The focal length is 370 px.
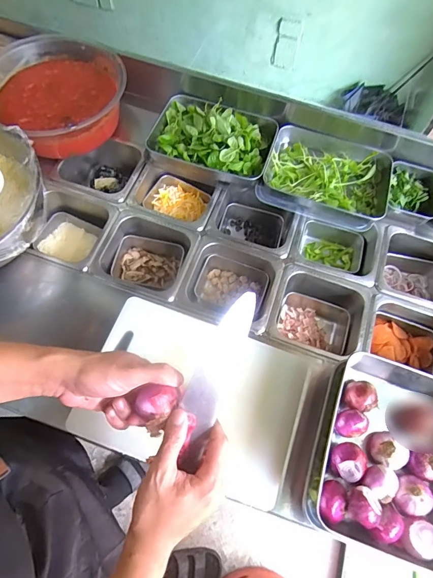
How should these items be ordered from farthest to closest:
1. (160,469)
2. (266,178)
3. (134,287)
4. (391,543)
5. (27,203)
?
1. (266,178)
2. (134,287)
3. (27,203)
4. (391,543)
5. (160,469)

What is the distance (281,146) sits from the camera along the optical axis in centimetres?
83.9

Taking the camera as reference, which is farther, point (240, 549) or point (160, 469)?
point (240, 549)

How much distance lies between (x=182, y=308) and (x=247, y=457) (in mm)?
275

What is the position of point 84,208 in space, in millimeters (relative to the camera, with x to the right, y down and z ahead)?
(-285, -174, 793)

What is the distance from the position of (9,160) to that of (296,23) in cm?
157.9

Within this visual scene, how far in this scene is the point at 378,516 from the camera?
47.4 cm

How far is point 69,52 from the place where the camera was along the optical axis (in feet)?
2.764

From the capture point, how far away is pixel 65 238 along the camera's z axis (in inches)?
31.16

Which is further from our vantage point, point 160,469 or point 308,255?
point 308,255

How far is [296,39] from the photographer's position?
69.35 inches

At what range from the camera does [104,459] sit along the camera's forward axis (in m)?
1.284

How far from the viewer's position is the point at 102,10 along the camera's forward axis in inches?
78.28

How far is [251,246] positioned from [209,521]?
1021mm

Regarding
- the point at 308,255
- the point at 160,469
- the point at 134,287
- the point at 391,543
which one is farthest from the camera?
the point at 308,255

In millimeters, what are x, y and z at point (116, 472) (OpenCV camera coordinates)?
(-340, 622, 1240)

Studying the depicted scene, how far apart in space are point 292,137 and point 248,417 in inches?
24.35

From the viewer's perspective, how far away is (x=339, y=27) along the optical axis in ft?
5.498

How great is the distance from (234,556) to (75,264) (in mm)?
1094

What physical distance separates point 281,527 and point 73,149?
1.311m

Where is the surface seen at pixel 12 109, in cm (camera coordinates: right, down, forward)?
(-42.6, -37.6, 76.7)

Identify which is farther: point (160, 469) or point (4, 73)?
point (4, 73)

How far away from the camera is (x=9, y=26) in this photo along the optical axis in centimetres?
87.9
